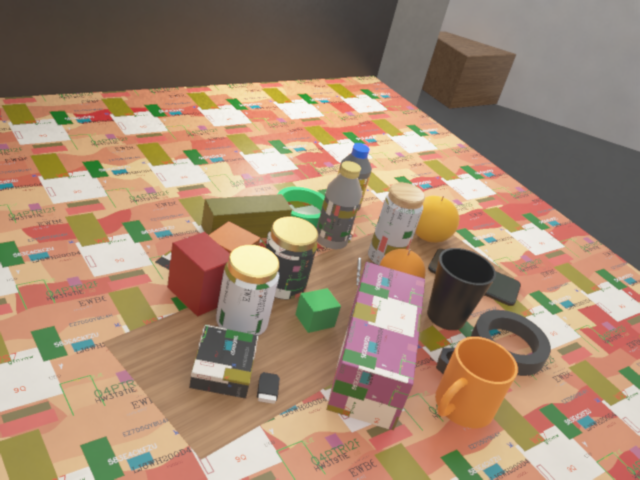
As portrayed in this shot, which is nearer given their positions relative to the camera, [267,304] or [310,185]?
[267,304]

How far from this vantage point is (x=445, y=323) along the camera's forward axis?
1014 mm

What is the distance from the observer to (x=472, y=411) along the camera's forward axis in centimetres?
85.8

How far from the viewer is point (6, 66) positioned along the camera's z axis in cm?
126.1

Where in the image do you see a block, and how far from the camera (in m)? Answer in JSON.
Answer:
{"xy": [245, 213], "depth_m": 1.062}

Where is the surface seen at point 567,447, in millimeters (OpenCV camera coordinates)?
(315, 264, 885)

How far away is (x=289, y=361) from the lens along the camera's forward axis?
90.1 cm

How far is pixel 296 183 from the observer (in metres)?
1.269

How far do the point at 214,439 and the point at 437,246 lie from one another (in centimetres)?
57.0

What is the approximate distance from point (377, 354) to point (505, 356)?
178mm

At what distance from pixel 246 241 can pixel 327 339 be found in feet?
0.599

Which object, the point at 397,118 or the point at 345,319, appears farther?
the point at 397,118

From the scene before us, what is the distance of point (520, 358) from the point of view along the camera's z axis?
3.177 ft

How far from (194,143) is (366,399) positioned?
0.674 m

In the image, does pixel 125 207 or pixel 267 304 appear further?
pixel 125 207

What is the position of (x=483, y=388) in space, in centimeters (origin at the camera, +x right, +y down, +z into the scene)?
(19.6, 17.8, 83.5)

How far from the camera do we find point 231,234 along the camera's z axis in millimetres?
1002

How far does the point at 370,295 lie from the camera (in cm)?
91.3
